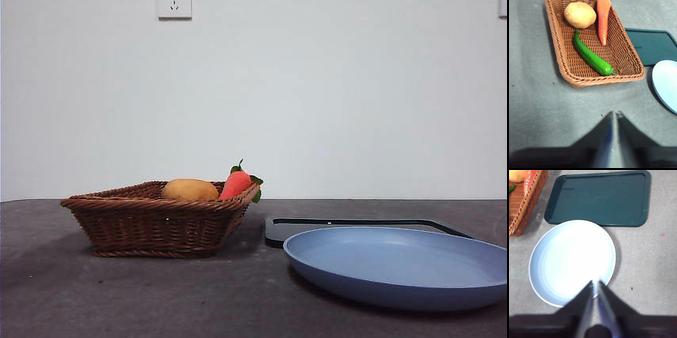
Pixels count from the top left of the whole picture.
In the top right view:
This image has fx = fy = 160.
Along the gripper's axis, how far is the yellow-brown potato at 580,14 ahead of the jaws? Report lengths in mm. ~317 millimeters.
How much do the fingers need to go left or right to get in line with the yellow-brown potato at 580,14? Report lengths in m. 0.086 meters to the left.
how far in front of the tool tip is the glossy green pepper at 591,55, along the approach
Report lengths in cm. ~25.9 centimeters.
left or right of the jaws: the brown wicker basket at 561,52 Left.
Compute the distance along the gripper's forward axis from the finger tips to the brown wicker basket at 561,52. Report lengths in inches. ~8.1 inches.
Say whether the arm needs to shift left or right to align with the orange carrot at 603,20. Left.
